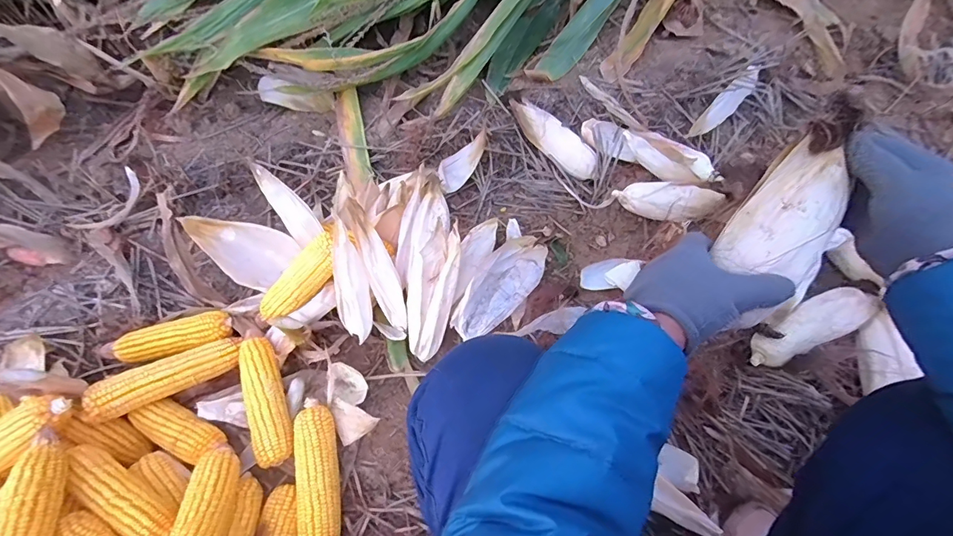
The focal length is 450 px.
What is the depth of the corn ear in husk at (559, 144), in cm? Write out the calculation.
Edge pixels: (510, 100), (595, 175)
Physical span ≈ 22.2 cm
Apparent span = √((595 - 510)² + (175 - 100)²) = 113 px
Distance from the camera = focal length × physical span / apparent span = 450 × 22.2 / 113 = 88.4 cm
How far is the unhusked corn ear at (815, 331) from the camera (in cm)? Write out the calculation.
Edge pixels: (749, 360), (880, 298)
Physical span ≈ 23.0 cm
Apparent span = √((880 - 749)² + (360 - 298)²) = 145 px
Distance from the camera = focal length × physical span / apparent span = 450 × 23.0 / 145 = 71.4 cm
